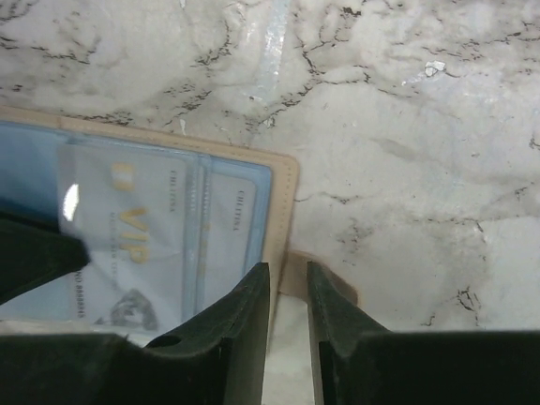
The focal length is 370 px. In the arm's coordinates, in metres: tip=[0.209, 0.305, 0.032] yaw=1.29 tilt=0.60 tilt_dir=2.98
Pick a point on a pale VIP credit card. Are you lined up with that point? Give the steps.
Pale VIP credit card: at (127, 211)
Where the gripper would land, going straight down: (292, 254)
Error right in the picture ≈ -0.073 m
Error up in the picture ≈ 0.021 m
Picture right, in the arm's axes = (cos(yaw), sin(yaw)) = (cos(1.29), sin(1.29)) = (0.277, 0.961)
Picture up, in the arm's axes = (-sin(yaw), cos(yaw)) = (-0.961, 0.277)
Move = error right · picture right + error up · picture up = -0.073 · (0.277, 0.961) + 0.021 · (-0.961, 0.277) = (-0.040, -0.064) m
Goal = tip + move = (0.209, 0.305) + (-0.040, -0.064) = (0.169, 0.241) m
Distance to move = √((-0.040)² + (-0.064)²) = 0.075 m
Lined up (within 0.02 m)? 0.075 ≥ 0.02, so no
